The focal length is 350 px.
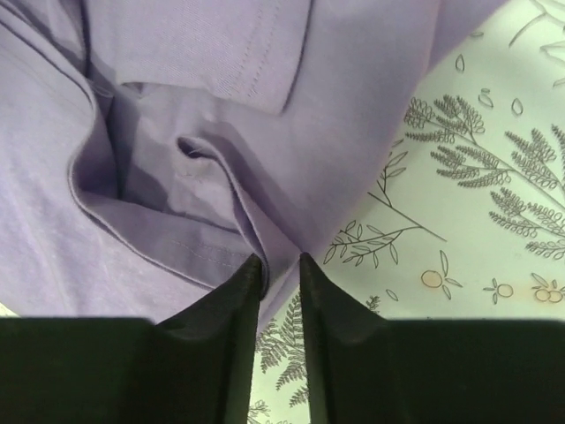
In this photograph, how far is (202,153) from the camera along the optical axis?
156 millimetres

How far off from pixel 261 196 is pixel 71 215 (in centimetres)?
12.5

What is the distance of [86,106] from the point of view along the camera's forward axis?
0.563 feet

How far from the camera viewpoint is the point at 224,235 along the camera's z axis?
0.16m

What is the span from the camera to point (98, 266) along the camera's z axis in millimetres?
205

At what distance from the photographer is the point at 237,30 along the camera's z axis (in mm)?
128

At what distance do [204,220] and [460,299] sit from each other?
12.1 centimetres

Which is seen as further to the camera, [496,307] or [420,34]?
[496,307]

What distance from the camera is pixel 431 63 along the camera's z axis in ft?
0.41

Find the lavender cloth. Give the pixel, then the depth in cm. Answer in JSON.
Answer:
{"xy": [222, 132], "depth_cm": 15.1}

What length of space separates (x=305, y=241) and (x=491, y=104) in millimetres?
89

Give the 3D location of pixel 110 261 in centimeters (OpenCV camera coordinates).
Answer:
(-9.8, 2.6, 19.6)

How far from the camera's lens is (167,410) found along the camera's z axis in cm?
4.3

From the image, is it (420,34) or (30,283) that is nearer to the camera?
(420,34)

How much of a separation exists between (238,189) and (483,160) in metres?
0.10

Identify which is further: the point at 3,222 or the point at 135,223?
the point at 3,222

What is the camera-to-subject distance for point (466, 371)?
31 millimetres

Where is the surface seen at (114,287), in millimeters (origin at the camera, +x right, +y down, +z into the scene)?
(-98, 42, 201)
